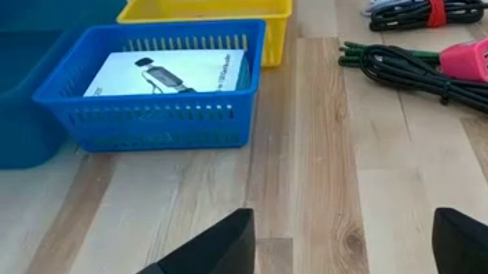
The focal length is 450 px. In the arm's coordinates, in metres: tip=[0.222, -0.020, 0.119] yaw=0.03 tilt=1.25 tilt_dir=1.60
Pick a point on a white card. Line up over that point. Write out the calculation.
White card: pixel (169, 70)
Going straight down, the gripper lands: below the picture
Error right in the picture ~ -0.124 m
Error up in the picture ~ 0.248 m
Picture right, in the arm's axes = (cos(yaw), sin(yaw)) = (cos(0.03), sin(0.03)) = (1.000, 0.030)
Picture up, in the arm's axes = (-sin(yaw), cos(yaw)) = (-0.030, 1.000)
Move = error right * picture right + error up * picture up = -0.124 * (1.000, 0.030) + 0.248 * (-0.030, 1.000) = (-0.131, 0.244) m
New position = tip + move = (0.222, -0.020) + (-0.131, 0.244) = (0.091, 0.224) m
Distance to move = sqrt((-0.131)**2 + 0.244**2) = 0.277 m
Already lined up (within 0.02 m)? 0.277 >= 0.02, so no
